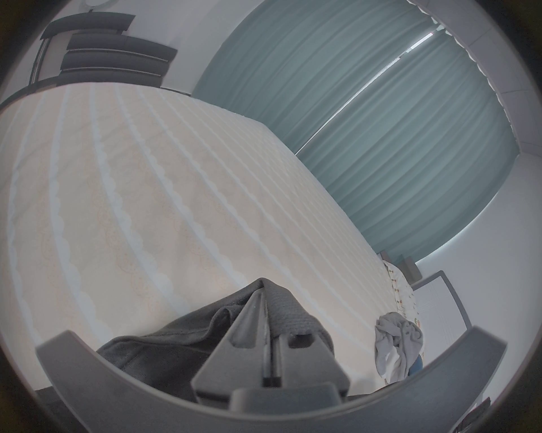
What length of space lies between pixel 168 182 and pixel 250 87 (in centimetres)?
159.5

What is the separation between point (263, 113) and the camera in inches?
48.94

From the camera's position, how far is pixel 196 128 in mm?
336

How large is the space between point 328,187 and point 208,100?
1.716m

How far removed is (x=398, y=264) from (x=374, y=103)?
1593 millimetres

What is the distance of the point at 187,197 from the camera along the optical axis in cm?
20.1

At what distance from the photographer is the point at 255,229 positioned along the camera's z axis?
0.259m

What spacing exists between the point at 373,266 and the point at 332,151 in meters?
0.955

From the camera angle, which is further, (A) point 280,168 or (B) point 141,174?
(A) point 280,168

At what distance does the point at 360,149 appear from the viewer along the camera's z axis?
104.5 centimetres

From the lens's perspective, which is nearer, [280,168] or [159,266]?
[159,266]

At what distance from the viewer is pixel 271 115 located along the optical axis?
1223mm

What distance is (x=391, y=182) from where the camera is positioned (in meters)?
1.021

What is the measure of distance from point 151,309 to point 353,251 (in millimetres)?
685

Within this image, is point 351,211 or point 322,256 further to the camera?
point 351,211

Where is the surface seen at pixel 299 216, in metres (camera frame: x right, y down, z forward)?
(0.083, 0.002, 0.410)

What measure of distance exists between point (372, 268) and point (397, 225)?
0.816 m

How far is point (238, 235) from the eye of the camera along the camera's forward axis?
0.739 ft

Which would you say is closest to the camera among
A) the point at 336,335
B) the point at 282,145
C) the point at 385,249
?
the point at 336,335

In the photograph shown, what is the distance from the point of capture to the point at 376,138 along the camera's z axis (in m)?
0.954

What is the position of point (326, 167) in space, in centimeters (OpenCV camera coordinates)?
(50.4, -43.0, 121.9)

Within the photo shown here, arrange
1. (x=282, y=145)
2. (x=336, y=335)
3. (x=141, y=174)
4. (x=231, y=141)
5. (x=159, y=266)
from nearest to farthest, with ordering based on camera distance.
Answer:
(x=159, y=266) → (x=141, y=174) → (x=336, y=335) → (x=231, y=141) → (x=282, y=145)

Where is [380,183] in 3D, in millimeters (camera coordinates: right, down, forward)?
(958, -286, 1067)
